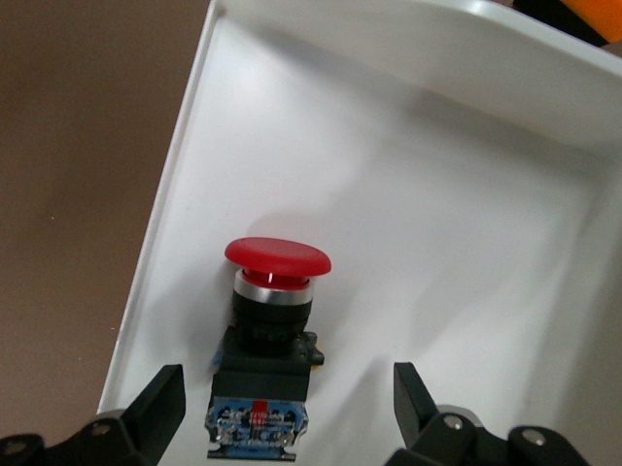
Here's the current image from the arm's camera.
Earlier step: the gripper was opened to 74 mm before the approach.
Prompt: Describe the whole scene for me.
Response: A white, shallow container sits at an angle on a brown surface, with a mushroom-shaped red push button on a black body inside the view. The two black jaws of a gripper reach in from the bottom edge, one on each side of the button's body. A bit of something orange and black shows in the top right corner.

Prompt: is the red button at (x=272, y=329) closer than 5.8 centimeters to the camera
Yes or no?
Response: No

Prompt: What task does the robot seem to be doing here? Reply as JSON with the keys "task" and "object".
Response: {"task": "picking up or placing an item in a container", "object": "push-button switch"}

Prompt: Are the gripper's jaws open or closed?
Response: The gripper's jaws are open.

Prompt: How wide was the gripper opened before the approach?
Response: 74 mm

